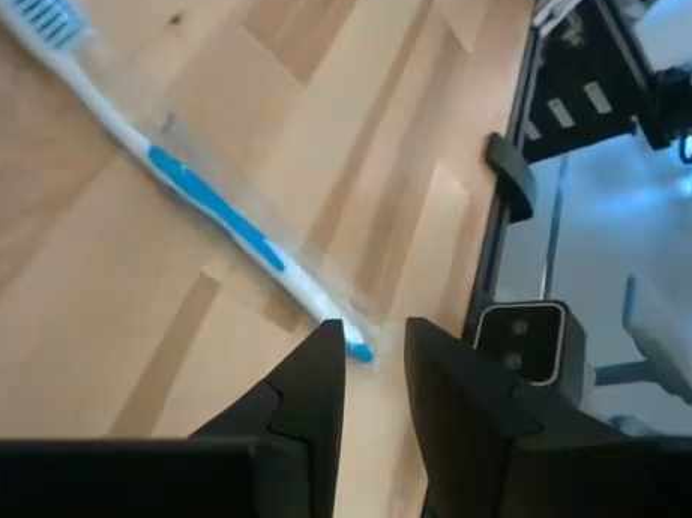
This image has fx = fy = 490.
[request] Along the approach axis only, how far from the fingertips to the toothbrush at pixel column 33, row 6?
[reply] around 54 mm
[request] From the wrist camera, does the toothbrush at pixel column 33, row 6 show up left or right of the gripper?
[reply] left
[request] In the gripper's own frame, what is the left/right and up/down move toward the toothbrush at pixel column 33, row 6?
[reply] 95 mm to the left / 74 mm up
